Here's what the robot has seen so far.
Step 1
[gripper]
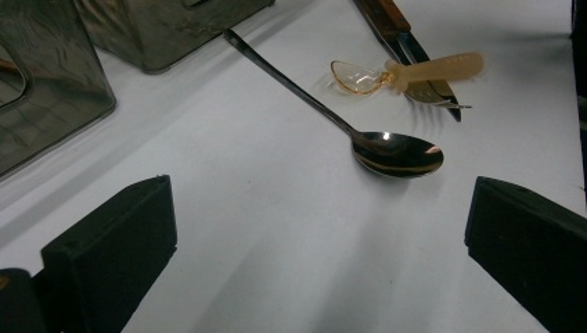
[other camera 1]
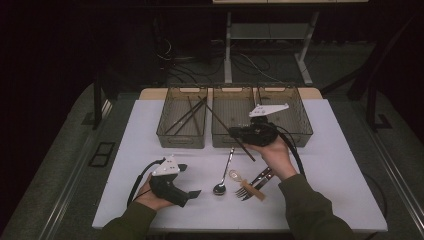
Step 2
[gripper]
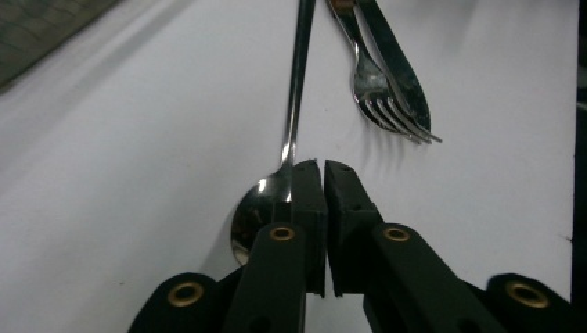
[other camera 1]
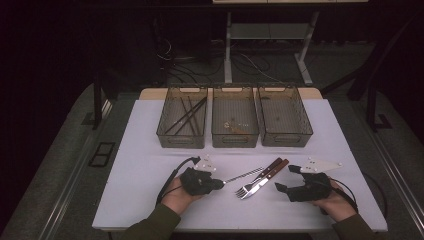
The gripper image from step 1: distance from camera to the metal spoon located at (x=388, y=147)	16.4 centimeters
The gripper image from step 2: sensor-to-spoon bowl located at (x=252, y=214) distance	11.7 centimeters
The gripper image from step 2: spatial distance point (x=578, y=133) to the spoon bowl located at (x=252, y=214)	19.1 centimeters
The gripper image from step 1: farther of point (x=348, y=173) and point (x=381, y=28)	Point (x=381, y=28)
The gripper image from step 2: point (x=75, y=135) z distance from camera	13.3 centimeters
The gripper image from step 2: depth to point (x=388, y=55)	16.8 centimeters
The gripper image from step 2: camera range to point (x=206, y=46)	16.4 centimeters
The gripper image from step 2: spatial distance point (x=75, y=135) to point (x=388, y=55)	16.2 centimeters
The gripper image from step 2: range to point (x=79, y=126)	13.5 centimeters
